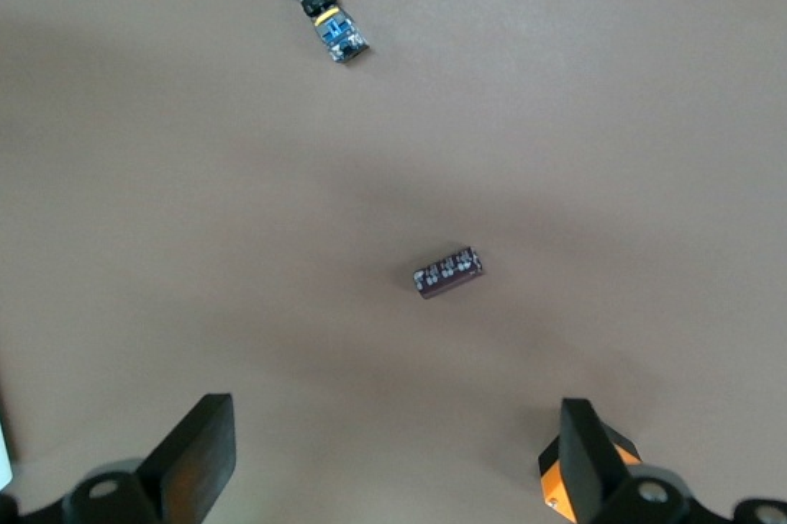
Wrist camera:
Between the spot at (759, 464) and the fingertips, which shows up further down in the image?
The spot at (759, 464).
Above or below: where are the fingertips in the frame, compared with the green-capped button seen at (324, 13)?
Below.
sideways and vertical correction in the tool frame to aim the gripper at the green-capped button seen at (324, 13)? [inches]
3.3 inches to the left, 7.5 inches up.
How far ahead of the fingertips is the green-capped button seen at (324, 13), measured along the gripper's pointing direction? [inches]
13.1 inches.
